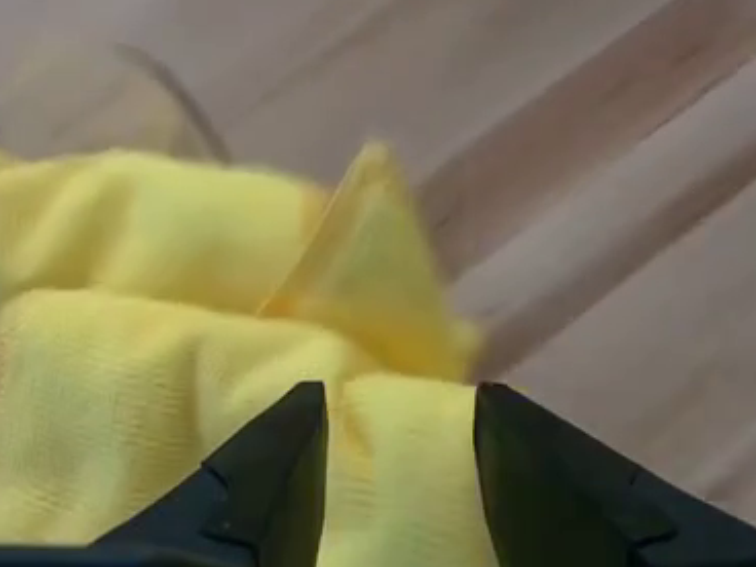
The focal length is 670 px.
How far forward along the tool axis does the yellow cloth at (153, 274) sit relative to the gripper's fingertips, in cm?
8.4 cm or so.
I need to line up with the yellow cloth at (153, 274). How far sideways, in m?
Around 0.066 m left.
